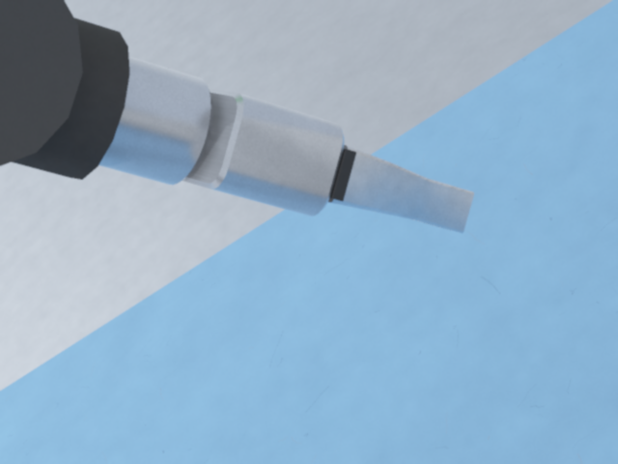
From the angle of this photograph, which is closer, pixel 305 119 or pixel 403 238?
pixel 305 119

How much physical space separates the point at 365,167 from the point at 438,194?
5.6 centimetres

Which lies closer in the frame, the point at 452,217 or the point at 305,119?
the point at 305,119

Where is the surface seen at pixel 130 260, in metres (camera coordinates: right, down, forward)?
(-0.313, 0.050, 3.200)

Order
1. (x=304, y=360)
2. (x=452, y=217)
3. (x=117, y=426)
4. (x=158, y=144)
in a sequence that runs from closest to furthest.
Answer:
(x=158, y=144), (x=452, y=217), (x=304, y=360), (x=117, y=426)

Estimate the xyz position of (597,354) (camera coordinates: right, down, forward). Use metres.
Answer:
(0.141, 0.060, 0.893)

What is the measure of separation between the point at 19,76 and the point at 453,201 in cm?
23.3

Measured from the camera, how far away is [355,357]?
1040mm

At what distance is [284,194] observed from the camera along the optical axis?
77.7 centimetres

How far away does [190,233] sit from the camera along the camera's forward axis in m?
3.119

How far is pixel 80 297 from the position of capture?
3221mm

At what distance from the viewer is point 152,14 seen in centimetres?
420.8

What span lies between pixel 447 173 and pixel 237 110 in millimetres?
391

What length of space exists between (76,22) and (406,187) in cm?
18.2

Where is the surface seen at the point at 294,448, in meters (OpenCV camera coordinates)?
(-0.008, 0.120, 1.009)

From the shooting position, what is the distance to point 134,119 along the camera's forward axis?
2.490ft

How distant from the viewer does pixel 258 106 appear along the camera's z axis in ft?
2.516

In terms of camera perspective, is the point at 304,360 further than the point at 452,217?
Yes

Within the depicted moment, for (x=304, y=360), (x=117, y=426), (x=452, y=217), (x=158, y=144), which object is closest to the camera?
(x=158, y=144)

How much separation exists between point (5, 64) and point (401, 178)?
0.656ft

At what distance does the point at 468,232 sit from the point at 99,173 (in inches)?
103.23

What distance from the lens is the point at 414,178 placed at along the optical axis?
2.726 ft

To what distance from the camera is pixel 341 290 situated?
111.1cm
